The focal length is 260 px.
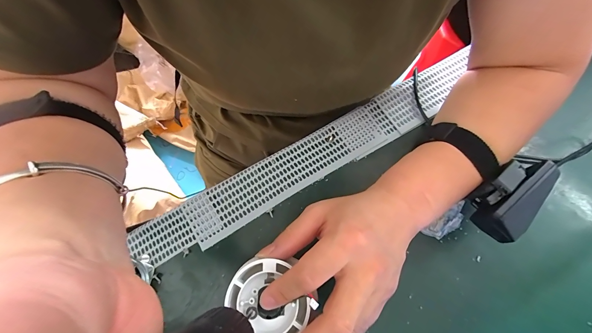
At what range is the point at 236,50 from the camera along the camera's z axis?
191 millimetres

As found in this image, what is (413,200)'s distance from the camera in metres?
0.204

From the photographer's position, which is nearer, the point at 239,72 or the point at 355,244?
the point at 355,244

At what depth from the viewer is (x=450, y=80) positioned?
1.026ft

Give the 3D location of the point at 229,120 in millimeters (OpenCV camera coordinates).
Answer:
(-91, -64, 364)

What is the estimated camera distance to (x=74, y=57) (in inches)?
7.21

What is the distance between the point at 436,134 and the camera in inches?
9.25

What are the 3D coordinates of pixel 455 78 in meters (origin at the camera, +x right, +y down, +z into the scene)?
(0.189, -0.104, 0.313)

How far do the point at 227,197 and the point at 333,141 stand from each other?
13.1 cm

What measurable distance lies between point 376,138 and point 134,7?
0.242 m

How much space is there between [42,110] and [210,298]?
19.1 centimetres

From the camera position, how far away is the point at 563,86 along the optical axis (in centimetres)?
22.4

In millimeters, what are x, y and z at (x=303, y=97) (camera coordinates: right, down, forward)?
(7, -62, 236)

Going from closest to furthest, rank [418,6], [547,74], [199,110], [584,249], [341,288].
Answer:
[341,288] < [418,6] < [547,74] < [584,249] < [199,110]

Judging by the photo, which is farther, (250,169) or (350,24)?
(250,169)

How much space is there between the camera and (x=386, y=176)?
8.98 inches

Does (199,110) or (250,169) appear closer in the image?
(250,169)

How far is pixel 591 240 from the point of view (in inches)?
9.99

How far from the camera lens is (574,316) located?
23.0 centimetres

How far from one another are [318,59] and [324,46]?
0.011 m

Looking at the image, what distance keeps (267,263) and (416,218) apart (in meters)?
0.116

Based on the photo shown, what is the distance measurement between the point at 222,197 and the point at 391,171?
0.169 metres

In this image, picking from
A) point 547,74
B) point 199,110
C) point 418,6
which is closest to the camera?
point 418,6
